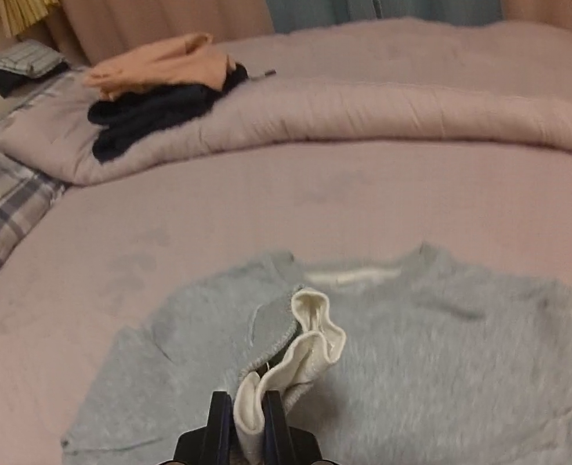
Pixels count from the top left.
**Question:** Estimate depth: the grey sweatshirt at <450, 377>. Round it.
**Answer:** 23 cm

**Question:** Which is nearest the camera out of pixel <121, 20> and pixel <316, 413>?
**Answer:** Pixel <316, 413>

